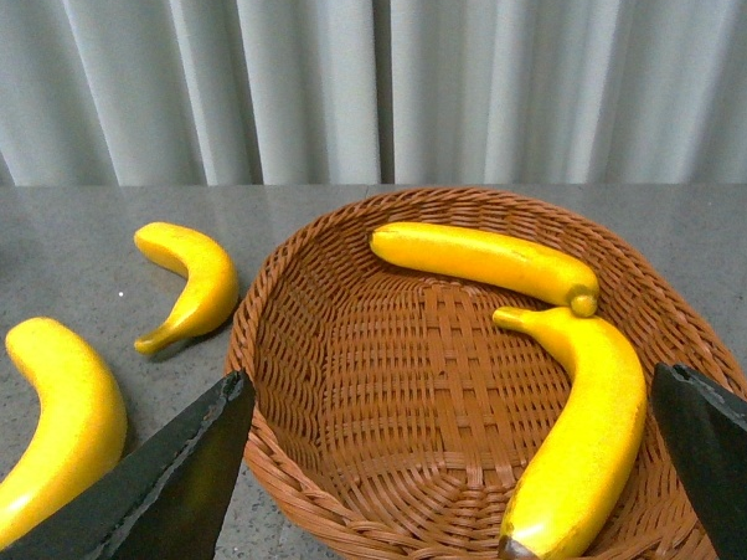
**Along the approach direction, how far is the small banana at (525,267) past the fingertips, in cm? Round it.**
23 cm

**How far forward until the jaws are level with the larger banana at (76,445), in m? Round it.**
0.08 m

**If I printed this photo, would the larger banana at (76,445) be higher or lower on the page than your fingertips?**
lower

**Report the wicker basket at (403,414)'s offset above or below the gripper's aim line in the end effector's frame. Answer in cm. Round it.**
15 cm down

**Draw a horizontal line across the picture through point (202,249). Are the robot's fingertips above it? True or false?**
false

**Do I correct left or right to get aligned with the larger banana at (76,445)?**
left

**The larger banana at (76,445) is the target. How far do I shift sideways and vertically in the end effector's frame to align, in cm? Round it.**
16 cm left / 12 cm down

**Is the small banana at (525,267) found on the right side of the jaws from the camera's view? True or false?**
true

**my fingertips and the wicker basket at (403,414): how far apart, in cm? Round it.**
20 cm

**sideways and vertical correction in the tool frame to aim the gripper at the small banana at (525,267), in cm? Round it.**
8 cm right / 11 cm down

